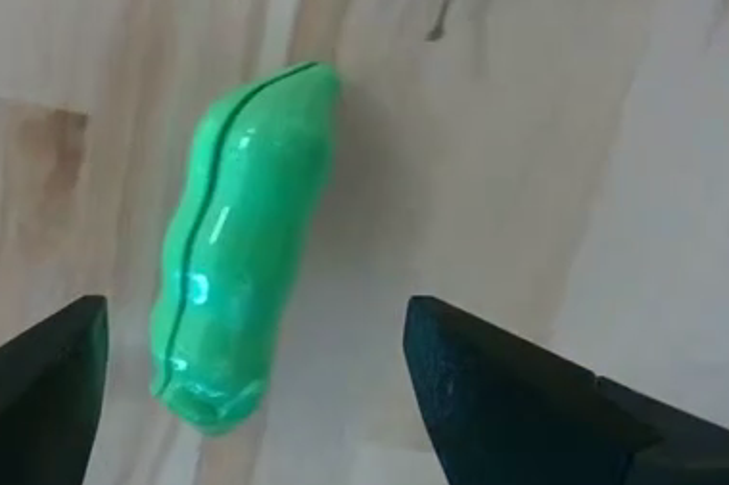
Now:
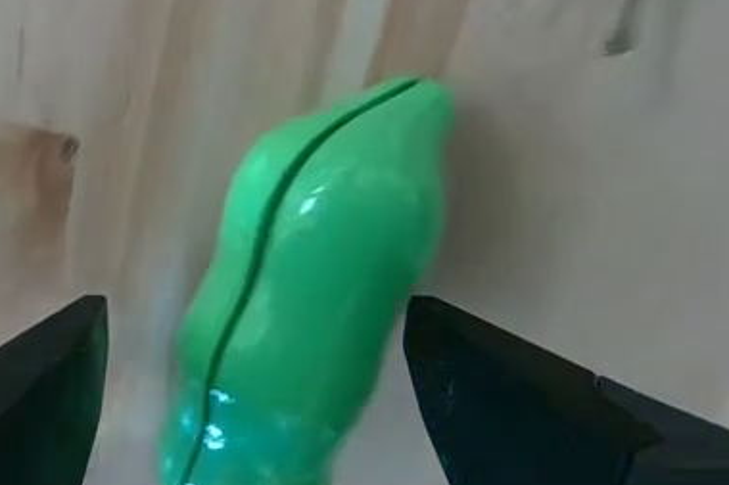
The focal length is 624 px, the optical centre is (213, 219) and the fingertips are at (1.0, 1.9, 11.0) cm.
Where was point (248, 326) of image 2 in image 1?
[208, 225]
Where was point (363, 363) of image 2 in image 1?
[288, 250]
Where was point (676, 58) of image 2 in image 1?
[482, 47]
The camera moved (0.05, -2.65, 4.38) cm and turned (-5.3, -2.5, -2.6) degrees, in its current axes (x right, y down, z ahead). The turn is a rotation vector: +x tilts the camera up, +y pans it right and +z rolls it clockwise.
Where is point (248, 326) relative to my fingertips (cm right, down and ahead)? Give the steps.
Same point in image 1: (208, 225)
Lens distortion: small
With the camera's turn undone = (208, 225) rotated by (5.3, 2.5, 2.6) degrees = (236, 168)
Shift in y = 168 - 326 = -158 px
Pixels from centre = 168 - 219 = -51 px
Depth = (focal length · move down - pixels from centre · move ahead) / shift = (624 · (-2.65) - (-51) · 4.38) / (-158) = (-1653.6 - (-223.38)) / (-158) = -1430.22 / (-158) = 9.1 cm
Right of the camera = (x - centre x) · depth / focal length = (248 - 213) · 9.1 / 624 = 0.5 cm
Down from the camera = (y - centre y) · depth / focal length = (326 - 219) · 9.1 / 624 = 1.6 cm
Offset = (right, down, depth) - fingertips = (0.5, 1.6, 9.1) - (1.0, 1.9, 11.0) = (-0.5, -0.3, -1.9) cm
If I closed now, would that point be between the fingertips? yes
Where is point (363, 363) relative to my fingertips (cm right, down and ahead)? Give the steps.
Same point in image 1: (288, 250)
Lens distortion: small
With the camera's turn undone = (288, 250) rotated by (5.3, 2.5, 2.6) degrees = (316, 196)
Shift in y = 196 - 363 = -167 px
Pixels from centre = 196 - 219 = -23 px
Depth = (focal length · move down - pixels from centre · move ahead) / shift = (624 · (-2.65) - (-23) · 4.38) / (-167) = (-1653.6 - (-100.74)) / (-167) = -1552.86 / (-167) = 9.3 cm
Right of the camera = (x - centre x) · depth / focal length = (363 - 213) · 9.3 / 624 = 2.2 cm
Down from the camera = (y - centre y) · depth / focal length = (363 - 219) · 9.3 / 624 = 2.1 cm
Offset = (right, down, depth) - fingertips = (2.2, 2.1, 9.3) - (1.0, 1.9, 11.0) = (1.2, 0.2, -1.7) cm
If I closed now, would that point be between the fingertips? yes
